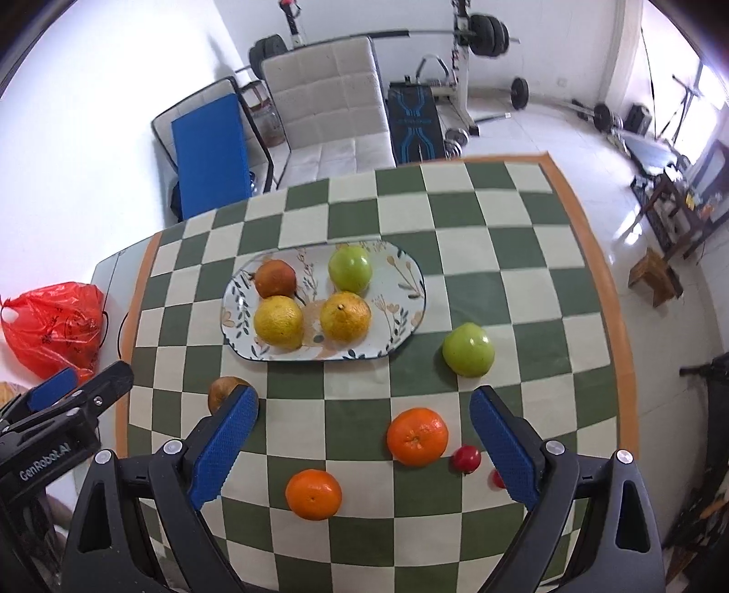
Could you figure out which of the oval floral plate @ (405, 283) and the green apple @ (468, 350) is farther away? oval floral plate
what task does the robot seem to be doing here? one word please sorting
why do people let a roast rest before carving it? resting helps the meat hold on to its juices when it's cut.
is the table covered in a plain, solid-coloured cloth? no, its surface has a checkered pattern.
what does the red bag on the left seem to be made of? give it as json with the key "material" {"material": "plastic"}
